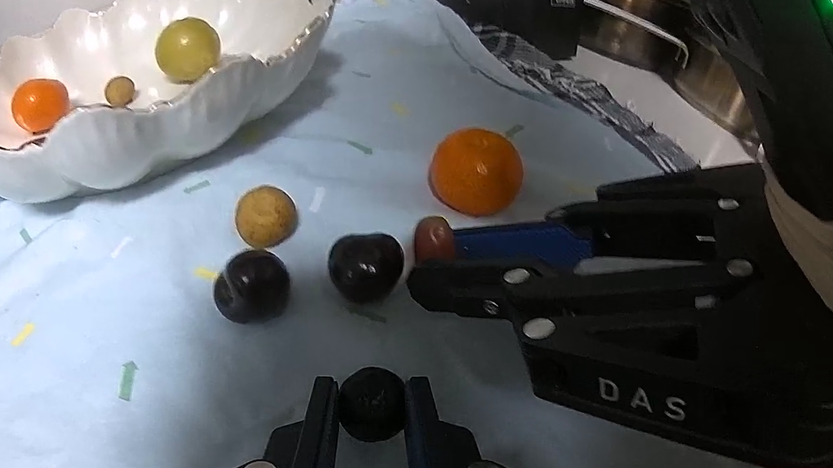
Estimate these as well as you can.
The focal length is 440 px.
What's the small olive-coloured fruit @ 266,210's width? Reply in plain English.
Around 26 millimeters across.
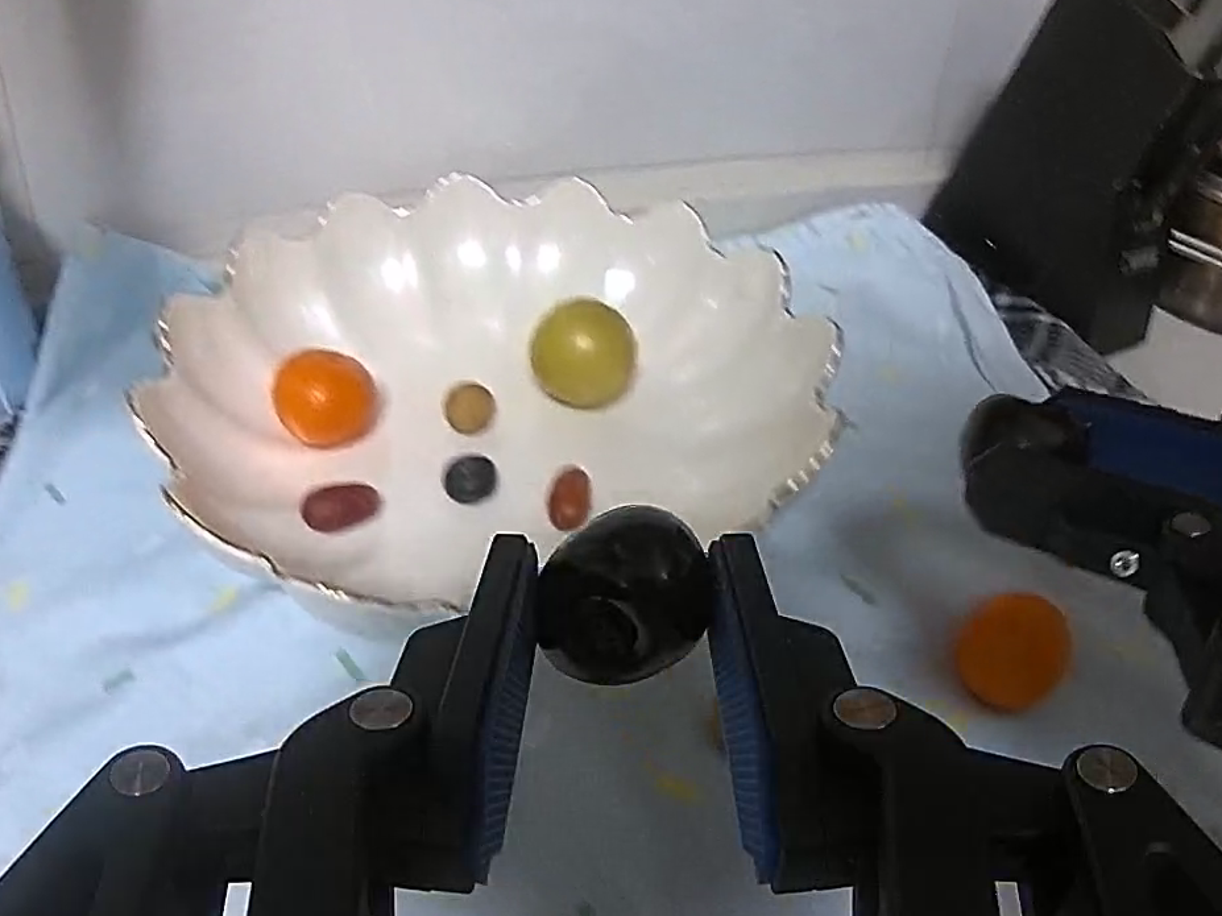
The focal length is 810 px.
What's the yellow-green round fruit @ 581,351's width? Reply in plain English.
Around 46 millimeters across.
